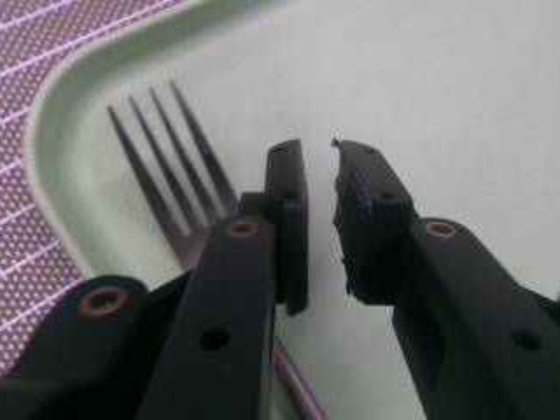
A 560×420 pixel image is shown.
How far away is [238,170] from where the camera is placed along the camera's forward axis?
0.386ft

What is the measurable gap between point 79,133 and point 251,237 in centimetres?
6.8

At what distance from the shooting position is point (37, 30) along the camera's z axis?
0.113m

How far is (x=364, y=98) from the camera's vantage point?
0.129 metres

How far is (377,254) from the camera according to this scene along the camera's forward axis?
0.253ft

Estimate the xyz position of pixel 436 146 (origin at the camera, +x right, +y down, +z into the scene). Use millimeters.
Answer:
(55, -23, 132)

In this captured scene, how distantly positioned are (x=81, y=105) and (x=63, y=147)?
0.013 m

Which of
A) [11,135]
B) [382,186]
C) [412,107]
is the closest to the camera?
[382,186]

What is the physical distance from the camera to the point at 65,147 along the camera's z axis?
10.6 cm

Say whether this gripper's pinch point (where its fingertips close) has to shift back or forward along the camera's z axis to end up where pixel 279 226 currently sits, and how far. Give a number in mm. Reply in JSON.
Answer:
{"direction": "back", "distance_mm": 28}

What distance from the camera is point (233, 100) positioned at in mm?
120

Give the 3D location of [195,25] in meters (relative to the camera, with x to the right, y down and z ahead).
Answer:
(-0.026, -0.056, 0.116)

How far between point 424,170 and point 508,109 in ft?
0.147

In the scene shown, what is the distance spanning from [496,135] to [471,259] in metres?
0.096

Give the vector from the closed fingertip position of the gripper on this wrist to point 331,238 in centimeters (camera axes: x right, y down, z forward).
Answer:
(0.8, 1.4, 1.3)

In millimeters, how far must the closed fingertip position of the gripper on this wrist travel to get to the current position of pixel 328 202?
16

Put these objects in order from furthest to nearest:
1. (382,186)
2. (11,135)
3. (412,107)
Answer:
(412,107)
(11,135)
(382,186)

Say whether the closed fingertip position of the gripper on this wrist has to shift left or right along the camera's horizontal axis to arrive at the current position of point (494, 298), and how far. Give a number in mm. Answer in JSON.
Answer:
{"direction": "right", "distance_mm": 22}

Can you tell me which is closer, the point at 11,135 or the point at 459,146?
the point at 11,135

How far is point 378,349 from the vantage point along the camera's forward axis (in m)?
0.119

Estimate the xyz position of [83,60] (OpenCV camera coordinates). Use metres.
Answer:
(-0.053, -0.040, 0.104)

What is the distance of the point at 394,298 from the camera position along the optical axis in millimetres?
80

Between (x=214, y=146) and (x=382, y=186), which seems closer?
(x=382, y=186)

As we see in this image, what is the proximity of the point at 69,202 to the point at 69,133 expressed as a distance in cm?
1.9

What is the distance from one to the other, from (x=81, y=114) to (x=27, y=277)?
0.047 metres

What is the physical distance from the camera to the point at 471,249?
6.5cm
